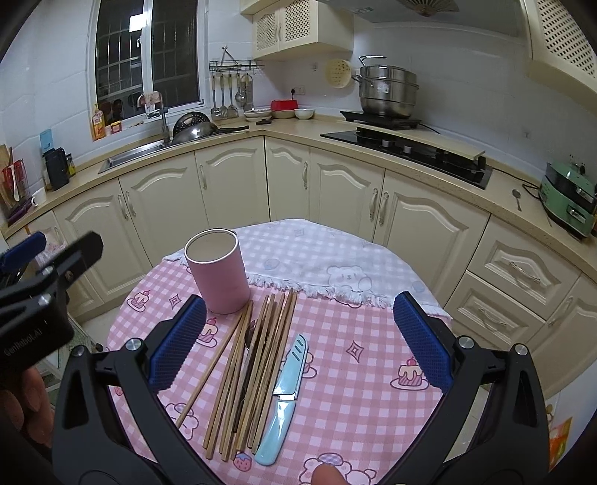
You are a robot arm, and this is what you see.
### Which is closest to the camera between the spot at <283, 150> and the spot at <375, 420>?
the spot at <375, 420>

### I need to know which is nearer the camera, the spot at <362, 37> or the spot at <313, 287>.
the spot at <313, 287>

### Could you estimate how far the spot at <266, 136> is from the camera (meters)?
~1.260 m

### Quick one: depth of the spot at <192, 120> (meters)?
~1.223 m

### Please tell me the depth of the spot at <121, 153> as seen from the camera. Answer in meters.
~1.111 m

